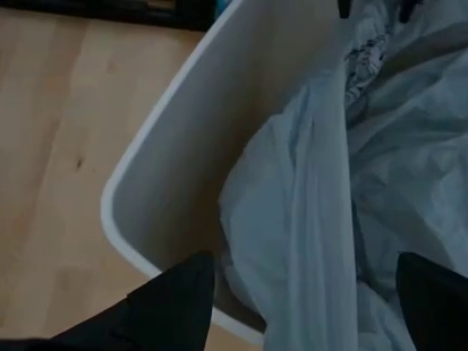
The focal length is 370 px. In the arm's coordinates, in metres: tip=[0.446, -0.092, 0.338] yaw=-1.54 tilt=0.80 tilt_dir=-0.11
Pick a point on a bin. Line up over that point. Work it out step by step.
Bin: at (245, 67)
Spot straight below the gripper: (282, 291)
Offset right in the picture ≈ -0.015 m
Offset up in the picture ≈ 0.159 m
Picture right, in the arm's axes = (cos(yaw), sin(yaw)) = (cos(-1.54), sin(-1.54)) = (0.031, -1.000)
Picture up, in the arm's axes = (-sin(yaw), cos(yaw)) = (1.000, 0.031)
Move = offset right × picture right + offset up × picture up = -0.015 × (0.031, -1.000) + 0.159 × (1.000, 0.031) = (0.159, 0.020) m
Target = tip + move = (0.446, -0.092) + (0.159, 0.020) = (0.605, -0.072) m
Length of the move = √(0.159² + 0.020²) = 0.160 m
Lined up already (within 0.02 m)? 0.160 ≥ 0.02, so no
